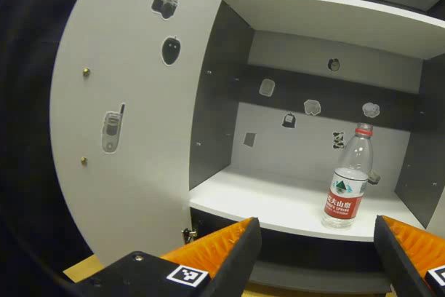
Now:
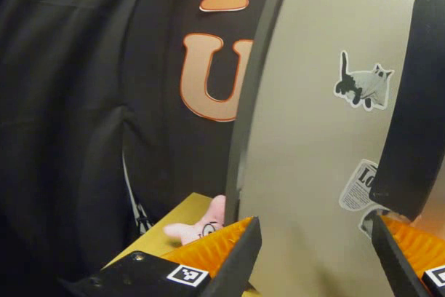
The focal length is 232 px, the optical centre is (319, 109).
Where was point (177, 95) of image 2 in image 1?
hidden
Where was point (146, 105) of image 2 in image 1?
hidden
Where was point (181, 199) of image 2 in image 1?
hidden
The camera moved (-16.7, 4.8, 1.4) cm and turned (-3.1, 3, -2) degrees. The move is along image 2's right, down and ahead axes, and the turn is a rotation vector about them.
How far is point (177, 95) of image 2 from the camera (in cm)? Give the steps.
Same point in image 1: hidden, so can't triangulate
Depth by eye ≈ 68.8 cm
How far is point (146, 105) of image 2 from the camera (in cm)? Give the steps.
Same point in image 1: hidden, so can't triangulate
Depth by eye ≈ 64.4 cm
